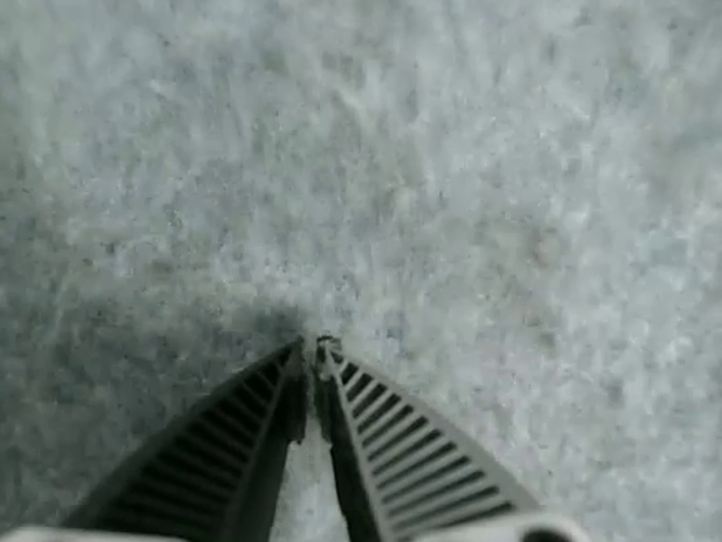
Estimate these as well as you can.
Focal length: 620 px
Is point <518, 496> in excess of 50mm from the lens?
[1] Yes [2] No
[1]
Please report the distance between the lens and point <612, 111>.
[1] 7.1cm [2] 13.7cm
[2]
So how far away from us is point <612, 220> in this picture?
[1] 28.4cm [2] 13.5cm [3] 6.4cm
[2]
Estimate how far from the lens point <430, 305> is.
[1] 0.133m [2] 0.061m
[1]
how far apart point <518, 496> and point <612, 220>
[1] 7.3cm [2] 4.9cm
[1]
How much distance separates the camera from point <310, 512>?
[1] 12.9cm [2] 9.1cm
[1]
